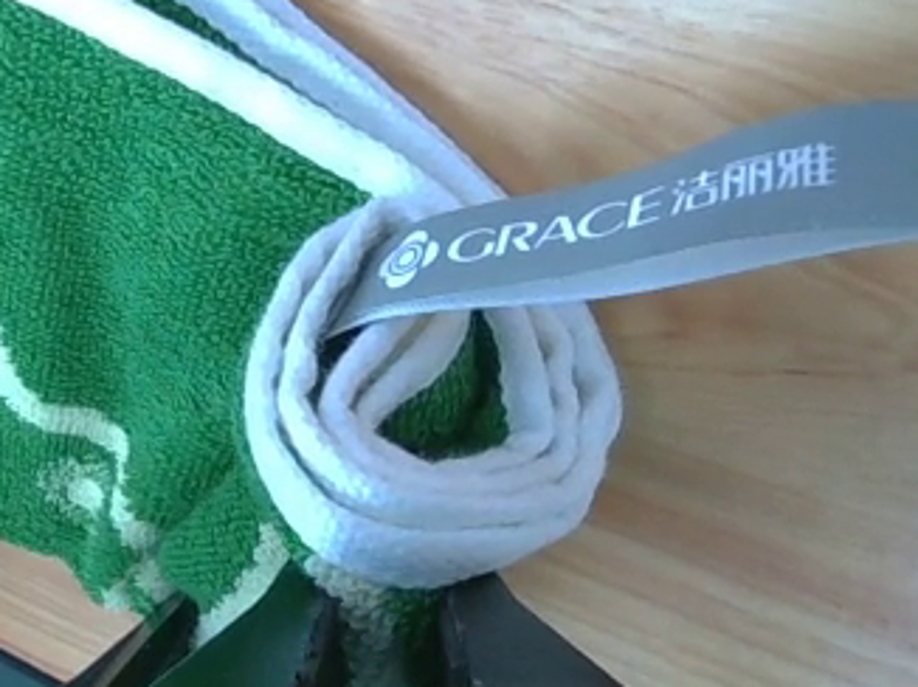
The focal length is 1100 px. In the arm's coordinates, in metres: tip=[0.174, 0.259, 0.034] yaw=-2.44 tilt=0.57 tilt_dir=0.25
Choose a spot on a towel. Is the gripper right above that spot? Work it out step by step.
Towel: pixel (35, 192)
Going straight down, the gripper lands at: (470, 450)
Offset right in the image ≈ -0.061 m
Offset up in the image ≈ 0.036 m
Image right, in the arm's axes = (cos(yaw), sin(yaw)) = (cos(-2.44), sin(-2.44)) = (-0.764, -0.645)
Image up, in the arm's axes = (-sin(yaw), cos(yaw)) = (0.645, -0.764)
Move = offset right × image right + offset up × image up = -0.061 × (-0.764, -0.645) + 0.036 × (0.645, -0.764) = (0.070, 0.012) m
Target = tip + move = (0.174, 0.259) + (0.070, 0.012) = (0.244, 0.271) m
Distance to move = √(0.070² + 0.012²) = 0.071 m
Lined up (within 0.02 m)? 0.071 ≥ 0.02, so no
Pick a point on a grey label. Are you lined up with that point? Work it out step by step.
Grey label: pixel (829, 178)
Going straight down, the gripper lands at: (470, 450)
Offset right in the image ≈ 0.045 m
Offset up in the image ≈ 0.066 m
Image right, in the arm's axes = (cos(yaw), sin(yaw)) = (cos(-2.44), sin(-2.44)) = (-0.764, -0.645)
Image up, in the arm's axes = (-sin(yaw), cos(yaw)) = (0.645, -0.764)
Move = offset right × image right + offset up × image up = 0.045 × (-0.764, -0.645) + 0.066 × (0.645, -0.764) = (0.008, -0.079) m
Target = tip + move = (0.174, 0.259) + (0.008, -0.079) = (0.182, 0.180) m
Distance to move = √(0.008² + (-0.079)²) = 0.079 m
Lined up (within 0.02 m)? 0.079 ≥ 0.02, so no
